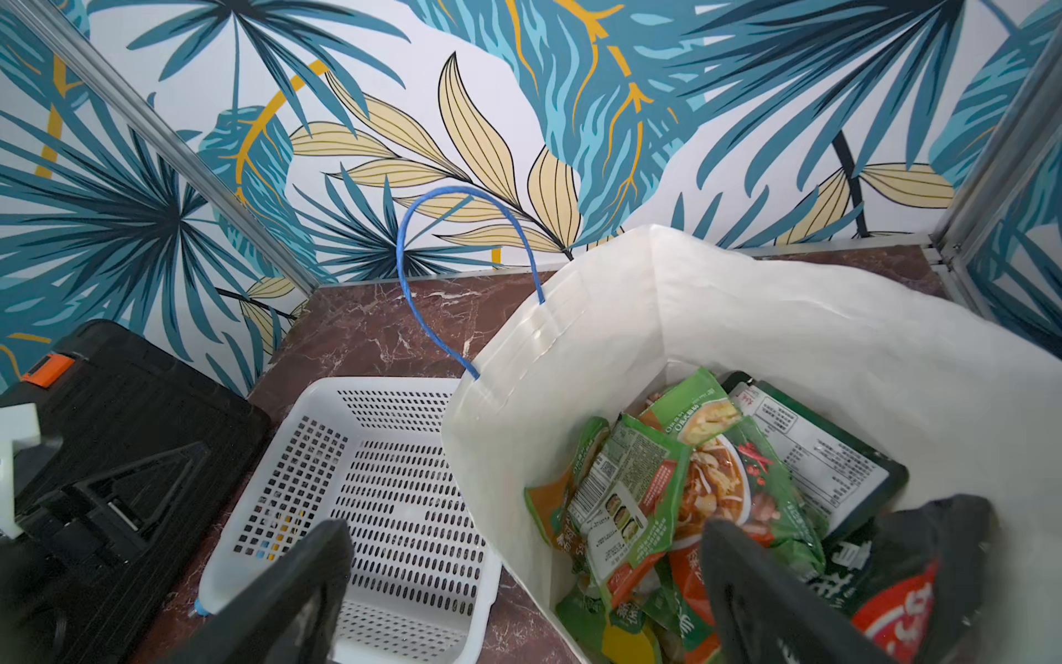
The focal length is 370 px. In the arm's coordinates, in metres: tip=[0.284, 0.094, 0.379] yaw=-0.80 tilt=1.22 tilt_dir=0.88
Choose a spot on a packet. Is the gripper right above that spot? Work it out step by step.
Packet: pixel (625, 503)
Going straight down, the gripper lands at: (626, 641)
Error right in the image ≈ 0.017 m
Error up in the image ≈ 0.088 m
Image right, in the arm's axes = (cos(yaw), sin(yaw)) = (cos(-0.80), sin(-0.80)) = (0.697, -0.717)
Image up, in the arm's axes = (-sin(yaw), cos(yaw)) = (0.717, 0.697)
Move = error right × image right + error up × image up = 0.017 × (0.697, -0.717) + 0.088 × (0.717, 0.697) = (0.075, 0.049) m
Target = tip + move = (0.284, 0.094) + (0.075, 0.049) = (0.359, 0.143) m
Length of the move = √(0.075² + 0.049²) = 0.090 m
Lined up (within 0.02 m)? 0.090 ≥ 0.02, so no
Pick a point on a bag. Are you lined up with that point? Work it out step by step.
Bag: pixel (920, 377)
Going straight down, the gripper lands at: (626, 641)
Error right in the image ≈ 0.203 m
Error up in the image ≈ 0.103 m
Image right, in the arm's axes = (cos(yaw), sin(yaw)) = (cos(-0.80), sin(-0.80)) = (0.697, -0.717)
Image up, in the arm's axes = (-sin(yaw), cos(yaw)) = (0.717, 0.697)
Move = error right × image right + error up × image up = 0.203 × (0.697, -0.717) + 0.103 × (0.717, 0.697) = (0.215, -0.074) m
Target = tip + move = (0.284, 0.094) + (0.215, -0.074) = (0.499, 0.020) m
Length of the move = √(0.215² + (-0.074)²) = 0.227 m
Lined up (within 0.02 m)? 0.227 ≥ 0.02, so no
